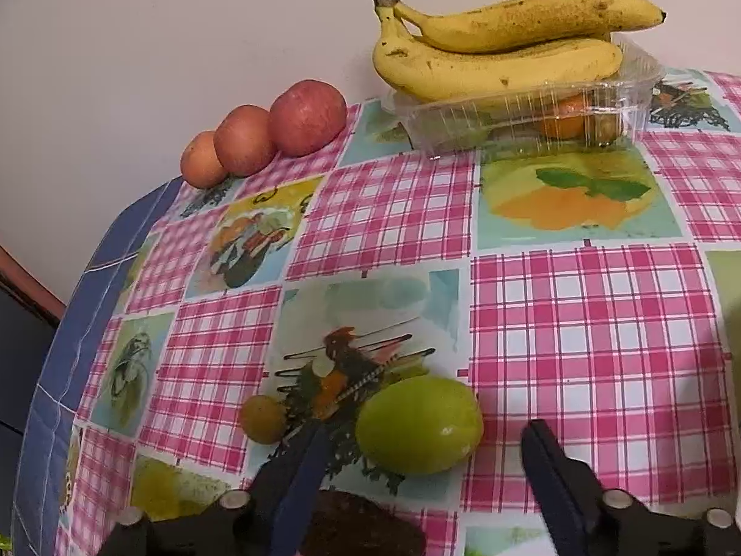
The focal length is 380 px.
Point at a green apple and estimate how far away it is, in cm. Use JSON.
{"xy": [418, 426], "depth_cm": 13.2}
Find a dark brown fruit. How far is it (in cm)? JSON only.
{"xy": [354, 536], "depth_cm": 12.5}
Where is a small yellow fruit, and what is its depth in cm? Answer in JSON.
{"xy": [262, 415], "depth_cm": 17.4}
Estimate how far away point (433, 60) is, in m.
0.19
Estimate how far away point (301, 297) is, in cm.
22.5
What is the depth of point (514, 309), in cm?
17.4
